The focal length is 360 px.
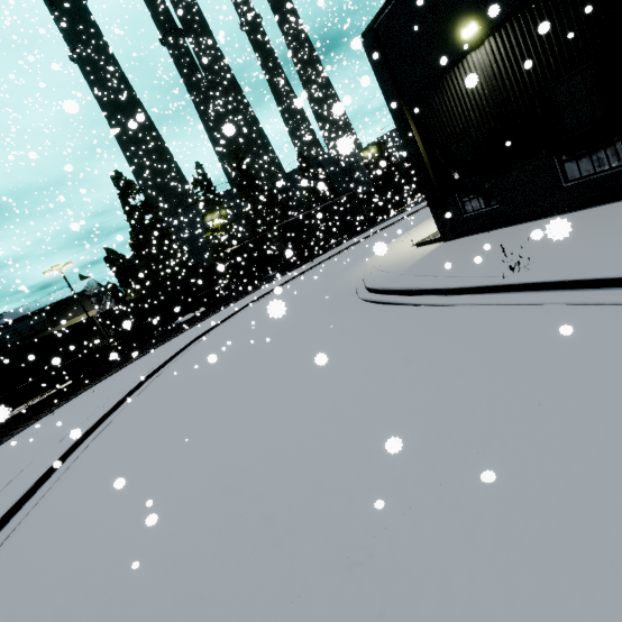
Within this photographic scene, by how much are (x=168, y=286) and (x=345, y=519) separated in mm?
35080

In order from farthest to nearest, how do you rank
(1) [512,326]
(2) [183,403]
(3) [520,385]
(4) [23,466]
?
1. (4) [23,466]
2. (2) [183,403]
3. (1) [512,326]
4. (3) [520,385]

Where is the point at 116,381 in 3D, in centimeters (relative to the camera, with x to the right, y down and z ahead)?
(-1046, 375, 2003)

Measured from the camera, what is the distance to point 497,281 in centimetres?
702

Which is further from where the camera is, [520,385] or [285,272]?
[285,272]

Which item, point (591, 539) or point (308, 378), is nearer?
point (591, 539)

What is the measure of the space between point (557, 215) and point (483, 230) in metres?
2.56

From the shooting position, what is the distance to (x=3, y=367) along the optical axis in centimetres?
2459

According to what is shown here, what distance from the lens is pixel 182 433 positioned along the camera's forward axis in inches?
327

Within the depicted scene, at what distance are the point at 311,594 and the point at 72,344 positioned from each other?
103 feet

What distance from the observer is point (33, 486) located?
30.1 feet

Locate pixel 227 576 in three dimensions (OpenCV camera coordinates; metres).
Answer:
(-0.84, 2.68, 3.79)

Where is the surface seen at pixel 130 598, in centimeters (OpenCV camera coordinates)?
(-198, 317, 419)

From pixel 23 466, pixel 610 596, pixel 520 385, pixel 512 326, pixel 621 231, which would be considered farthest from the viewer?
pixel 23 466

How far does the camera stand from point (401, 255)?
15.4m

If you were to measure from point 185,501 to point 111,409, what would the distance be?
9.84 m

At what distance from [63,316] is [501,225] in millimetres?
41228

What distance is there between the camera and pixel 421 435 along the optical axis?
434 cm

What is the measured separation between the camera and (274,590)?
11.0 feet

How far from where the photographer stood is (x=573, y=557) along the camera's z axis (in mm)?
2433

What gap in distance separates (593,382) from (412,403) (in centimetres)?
212

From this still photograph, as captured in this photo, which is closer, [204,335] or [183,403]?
[183,403]

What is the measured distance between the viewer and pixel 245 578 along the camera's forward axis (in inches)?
144
